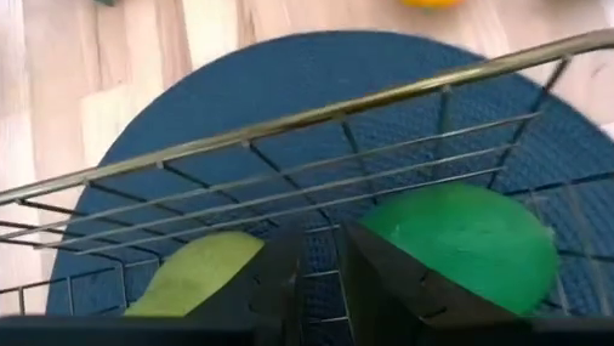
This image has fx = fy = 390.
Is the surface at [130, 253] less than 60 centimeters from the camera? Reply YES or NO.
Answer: YES
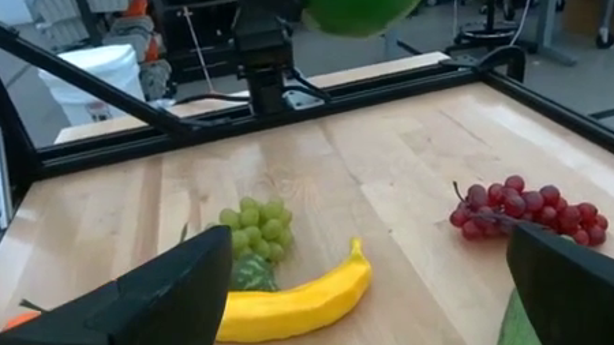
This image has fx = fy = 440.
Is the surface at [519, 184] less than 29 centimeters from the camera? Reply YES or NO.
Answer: NO
